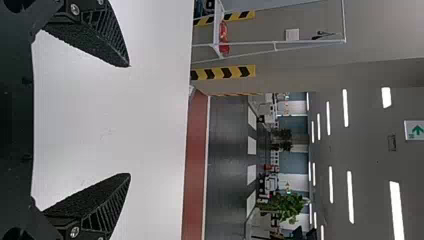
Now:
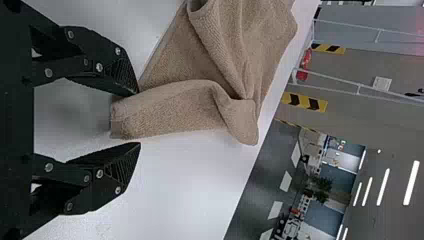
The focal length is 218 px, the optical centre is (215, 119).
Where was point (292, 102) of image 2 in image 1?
[225, 75]
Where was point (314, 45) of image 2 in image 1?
[226, 16]
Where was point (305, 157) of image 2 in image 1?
[261, 117]
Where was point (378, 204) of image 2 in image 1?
[329, 133]
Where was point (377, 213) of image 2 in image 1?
[330, 141]
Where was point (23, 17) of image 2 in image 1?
moved
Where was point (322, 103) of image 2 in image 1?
[251, 68]
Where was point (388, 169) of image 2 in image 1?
[327, 101]
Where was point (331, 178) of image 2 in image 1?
[289, 127]
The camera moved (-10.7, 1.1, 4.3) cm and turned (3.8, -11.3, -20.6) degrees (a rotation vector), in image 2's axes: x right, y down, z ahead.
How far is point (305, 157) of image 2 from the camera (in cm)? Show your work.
In image 1: (261, 117)
Lens distortion: small
With the camera's turn undone = (261, 117) rotated by (-3.8, 11.3, 20.6) degrees = (303, 157)
Shift in x = 303 − 305 = -2 px, too small to triangulate
Estimated depth ≈ 865.6 cm
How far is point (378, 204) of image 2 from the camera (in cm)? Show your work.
In image 1: (329, 133)
Lens distortion: small
With the camera's turn undone = (329, 133) rotated by (-3.8, 11.3, 20.6) degrees = (374, 204)
Shift in x = 374 − 378 = -4 px, too small to triangulate
Estimated depth ≈ 683.6 cm
